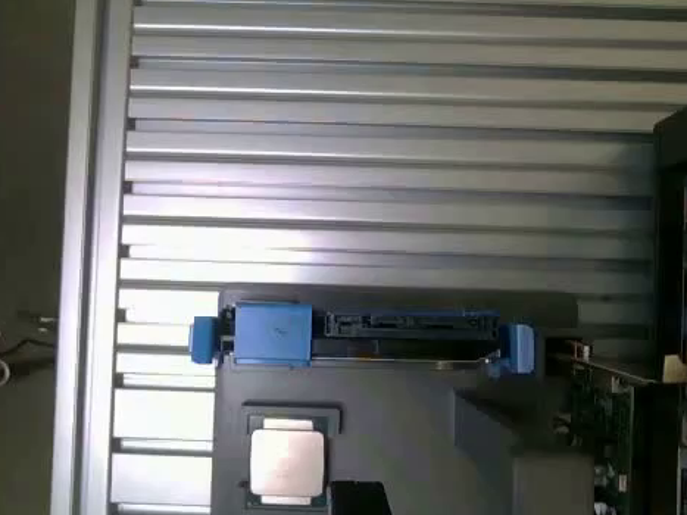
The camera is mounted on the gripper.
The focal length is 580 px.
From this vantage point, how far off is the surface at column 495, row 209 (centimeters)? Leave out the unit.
36.2

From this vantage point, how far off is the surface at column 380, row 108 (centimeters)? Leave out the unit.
36.4

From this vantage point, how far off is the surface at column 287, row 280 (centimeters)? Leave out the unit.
35.4

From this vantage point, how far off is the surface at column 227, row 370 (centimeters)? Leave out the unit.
34.2

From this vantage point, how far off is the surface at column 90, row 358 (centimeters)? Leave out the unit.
35.2

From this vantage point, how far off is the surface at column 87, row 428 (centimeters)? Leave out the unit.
34.8

